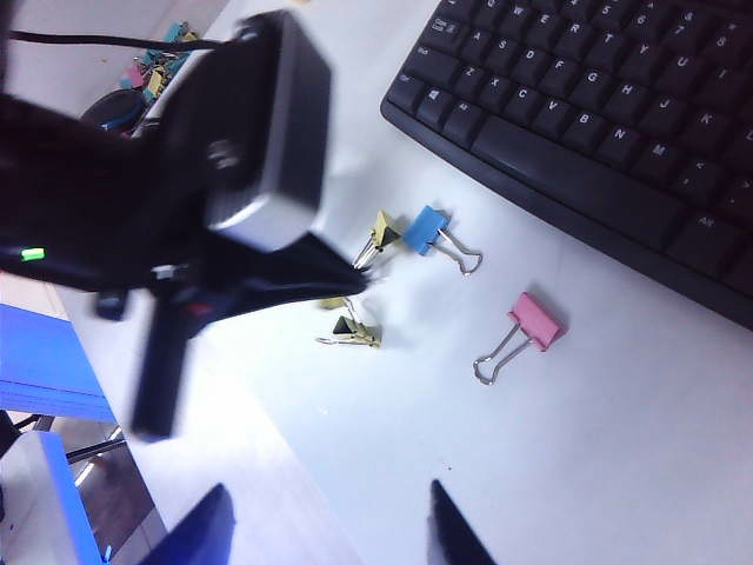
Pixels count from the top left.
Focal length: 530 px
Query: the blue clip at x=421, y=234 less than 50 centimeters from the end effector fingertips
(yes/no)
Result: Yes.
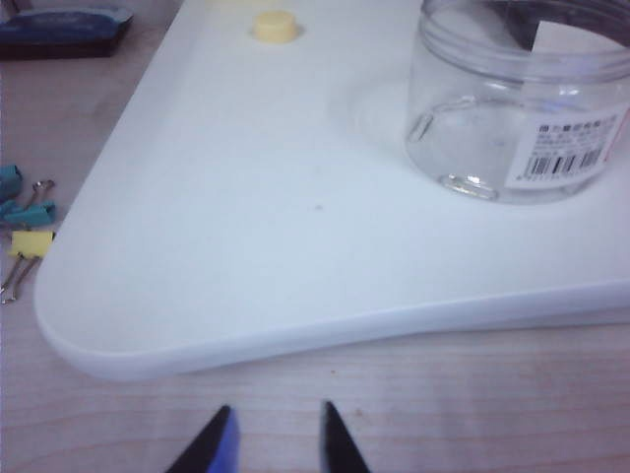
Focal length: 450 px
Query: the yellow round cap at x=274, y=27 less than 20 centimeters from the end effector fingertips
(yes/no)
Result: No.
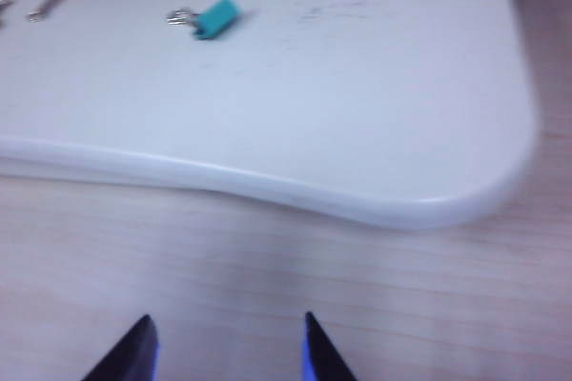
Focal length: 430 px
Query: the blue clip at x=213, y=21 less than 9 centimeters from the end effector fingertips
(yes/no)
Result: No.
